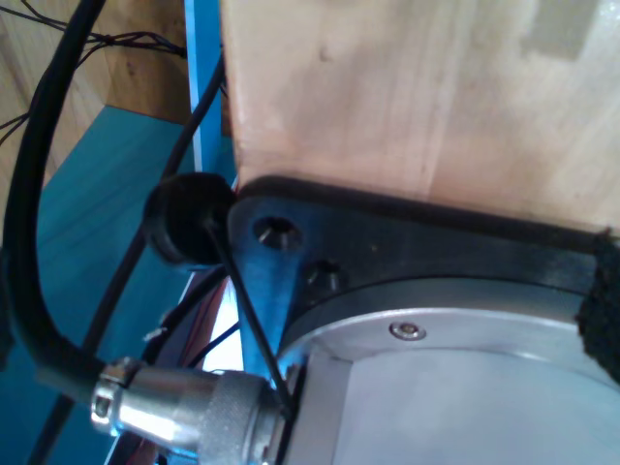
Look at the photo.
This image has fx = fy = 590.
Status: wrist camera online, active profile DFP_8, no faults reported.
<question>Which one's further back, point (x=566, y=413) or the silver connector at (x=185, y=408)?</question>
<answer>the silver connector at (x=185, y=408)</answer>
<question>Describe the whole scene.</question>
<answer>A rounded silver metal device sits on a black plate with holes in it, beside a pale wooden surface. A thick black cable runs down the left side into a metal connector on the device. Blue and teal surfaces and several thin dark wires are visible on the left.</answer>
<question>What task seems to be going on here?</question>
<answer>No clear task is under way; the camera is just looking down at a mounted metal device with a cable plugged into it.</answer>
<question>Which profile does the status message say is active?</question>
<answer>DFP_8</answer>
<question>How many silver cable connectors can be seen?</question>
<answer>There is one silver cable connector.</answer>
